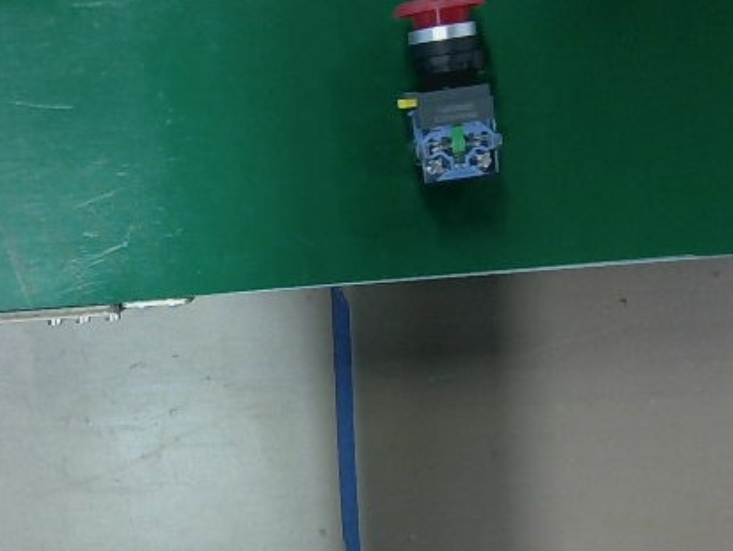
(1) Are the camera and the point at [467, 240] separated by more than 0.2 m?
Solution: yes
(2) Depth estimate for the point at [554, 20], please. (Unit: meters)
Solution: 0.390
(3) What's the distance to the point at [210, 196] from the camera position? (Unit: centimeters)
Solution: 38.6
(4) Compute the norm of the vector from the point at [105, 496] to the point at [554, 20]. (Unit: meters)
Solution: 0.351
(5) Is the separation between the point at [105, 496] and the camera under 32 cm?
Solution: no
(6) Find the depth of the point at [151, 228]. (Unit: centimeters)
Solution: 38.6
